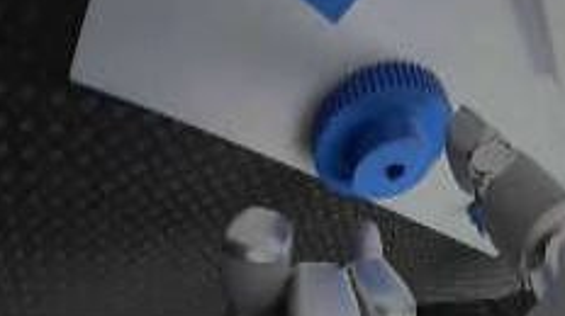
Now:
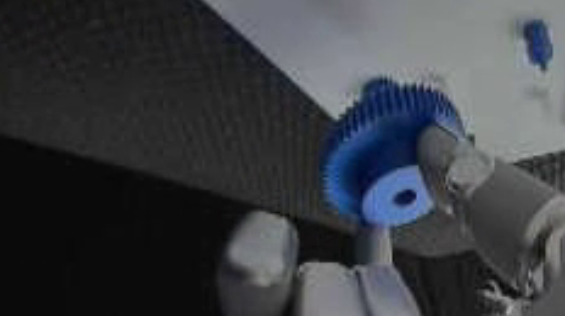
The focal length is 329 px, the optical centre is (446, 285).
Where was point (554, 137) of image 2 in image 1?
out of view
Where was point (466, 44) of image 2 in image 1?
[540, 153]
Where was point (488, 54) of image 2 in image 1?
[555, 152]
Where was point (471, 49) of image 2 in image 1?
[543, 154]
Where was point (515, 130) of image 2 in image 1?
out of view
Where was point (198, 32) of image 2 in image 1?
[337, 210]
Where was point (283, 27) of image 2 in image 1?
[407, 190]
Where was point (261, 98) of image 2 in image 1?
[382, 237]
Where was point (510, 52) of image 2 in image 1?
out of view
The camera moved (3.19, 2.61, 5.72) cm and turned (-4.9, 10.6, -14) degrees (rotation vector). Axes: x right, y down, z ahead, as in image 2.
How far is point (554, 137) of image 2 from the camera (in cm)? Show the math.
Match in image 1: out of view, so can't triangulate
Depth by eye ≈ 28.1 cm
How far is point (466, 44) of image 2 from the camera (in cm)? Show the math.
Match in image 1: (540, 153)
Lens distortion: too large to triangulate
Depth by eye ≈ 16.0 cm
